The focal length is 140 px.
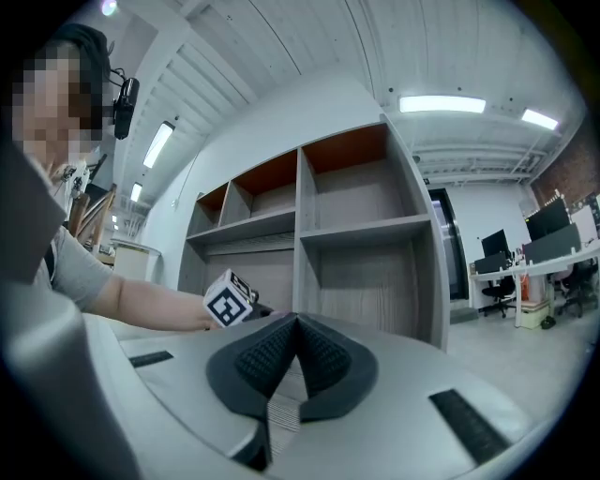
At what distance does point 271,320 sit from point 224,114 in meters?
2.327

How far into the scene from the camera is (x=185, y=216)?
1020 millimetres

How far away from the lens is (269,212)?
544 mm

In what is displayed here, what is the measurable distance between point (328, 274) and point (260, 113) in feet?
4.557

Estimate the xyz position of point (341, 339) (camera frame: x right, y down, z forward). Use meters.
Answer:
(0.023, 0.055, 0.066)

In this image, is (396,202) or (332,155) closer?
(396,202)

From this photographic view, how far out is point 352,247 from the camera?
36.2 cm

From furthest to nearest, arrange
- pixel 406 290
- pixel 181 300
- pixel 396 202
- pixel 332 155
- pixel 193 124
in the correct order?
1. pixel 193 124
2. pixel 332 155
3. pixel 396 202
4. pixel 406 290
5. pixel 181 300

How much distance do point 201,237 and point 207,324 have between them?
0.428m

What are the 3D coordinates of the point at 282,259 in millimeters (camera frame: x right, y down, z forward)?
(-56, 66, 446)

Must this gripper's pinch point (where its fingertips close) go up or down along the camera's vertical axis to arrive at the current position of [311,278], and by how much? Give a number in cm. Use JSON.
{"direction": "down", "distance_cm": 4.1}

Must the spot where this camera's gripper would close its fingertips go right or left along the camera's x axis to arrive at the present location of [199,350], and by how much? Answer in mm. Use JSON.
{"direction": "left", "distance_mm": 41}

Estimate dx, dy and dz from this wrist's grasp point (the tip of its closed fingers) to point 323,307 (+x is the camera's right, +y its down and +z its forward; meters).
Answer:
(0.069, 0.127, 0.242)

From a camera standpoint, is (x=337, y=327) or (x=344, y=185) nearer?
(x=337, y=327)

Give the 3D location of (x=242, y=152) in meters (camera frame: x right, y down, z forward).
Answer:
(-0.397, -0.592, 0.844)

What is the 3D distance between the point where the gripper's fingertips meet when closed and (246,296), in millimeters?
157

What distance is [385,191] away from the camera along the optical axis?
36.7cm

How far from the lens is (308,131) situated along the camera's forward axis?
599 mm

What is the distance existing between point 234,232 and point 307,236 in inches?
12.16

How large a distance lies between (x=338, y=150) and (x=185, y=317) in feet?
1.884

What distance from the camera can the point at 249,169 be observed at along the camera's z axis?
468mm

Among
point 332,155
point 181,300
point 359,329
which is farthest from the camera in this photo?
point 332,155

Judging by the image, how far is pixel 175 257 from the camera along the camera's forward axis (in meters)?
0.903

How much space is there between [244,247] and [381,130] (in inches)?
23.52

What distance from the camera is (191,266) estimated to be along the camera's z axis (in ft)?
1.915

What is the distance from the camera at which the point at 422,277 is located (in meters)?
0.242
